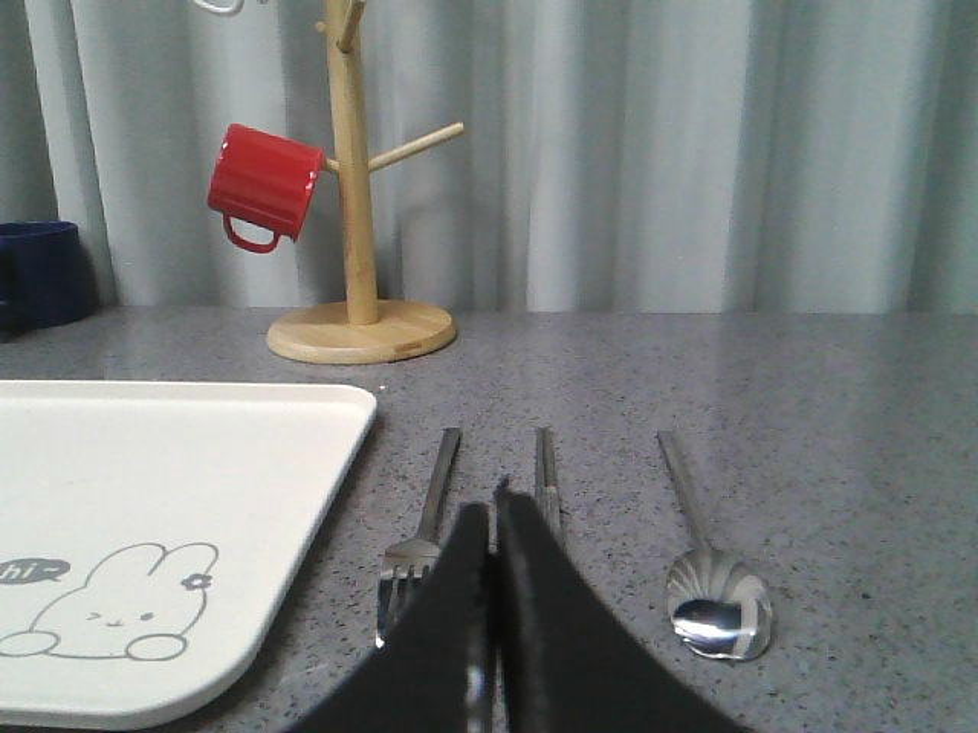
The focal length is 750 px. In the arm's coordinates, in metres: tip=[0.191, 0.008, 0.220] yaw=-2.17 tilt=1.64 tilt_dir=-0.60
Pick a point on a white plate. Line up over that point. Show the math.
White plate: pixel (164, 507)
Where the gripper would land: below the image
Error right in the image ≈ -0.158 m
Error up in the image ≈ 0.214 m
Image right, in the arm's axes = (cos(yaw), sin(yaw)) = (cos(-2.17), sin(-2.17)) = (-0.564, -0.826)
Image up, in the arm's axes = (-sin(yaw), cos(yaw)) = (0.826, -0.564)
Move = error right × image right + error up × image up = -0.158 × (-0.564, -0.826) + 0.214 × (0.826, -0.564) = (0.266, 0.010) m
Target = tip + move = (0.191, 0.008) + (0.266, 0.010) = (0.457, 0.018) m
Length of the move = √(0.266² + 0.010²) = 0.266 m
Already lined up (within 0.02 m)? 0.266 ≥ 0.02, so no
